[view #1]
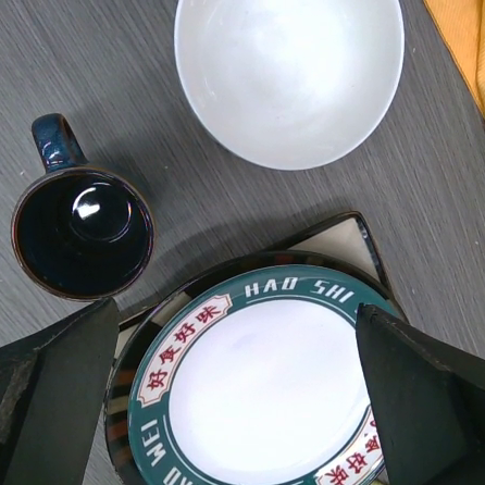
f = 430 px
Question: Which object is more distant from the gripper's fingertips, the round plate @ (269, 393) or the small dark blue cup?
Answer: The round plate

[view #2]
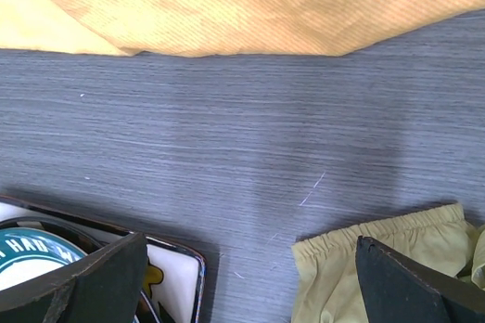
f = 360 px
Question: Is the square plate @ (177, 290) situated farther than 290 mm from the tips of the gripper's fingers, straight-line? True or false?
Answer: False

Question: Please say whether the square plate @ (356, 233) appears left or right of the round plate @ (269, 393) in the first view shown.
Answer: Right

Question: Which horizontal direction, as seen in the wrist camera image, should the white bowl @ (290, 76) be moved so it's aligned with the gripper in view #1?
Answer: Left

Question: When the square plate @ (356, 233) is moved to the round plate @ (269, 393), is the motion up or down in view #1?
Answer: Down

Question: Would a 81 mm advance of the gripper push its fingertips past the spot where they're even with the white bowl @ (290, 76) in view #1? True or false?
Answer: False

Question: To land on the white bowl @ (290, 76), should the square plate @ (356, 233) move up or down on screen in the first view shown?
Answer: Up

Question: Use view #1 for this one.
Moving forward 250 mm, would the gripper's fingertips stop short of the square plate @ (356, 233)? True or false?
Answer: False

